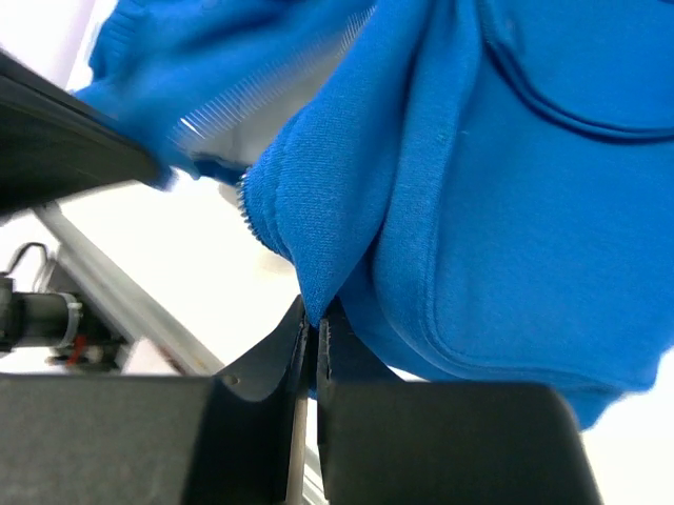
<question>What's the range from the camera to the spot at pixel x=265, y=270? A rough figure will do.</question>
<answer>That's 349 millimeters.</answer>
<question>In this image, which is closer: the spot at pixel x=509, y=420 or the spot at pixel x=97, y=208?</question>
<answer>The nearer one is the spot at pixel x=509, y=420.</answer>
<question>Which is closer: the spot at pixel x=620, y=230, the spot at pixel x=425, y=480?</question>
<answer>the spot at pixel x=425, y=480</answer>
<question>Report the depth value at the spot at pixel x=99, y=97. A rough figure will do.</question>
<answer>Its depth is about 193 millimeters.</answer>
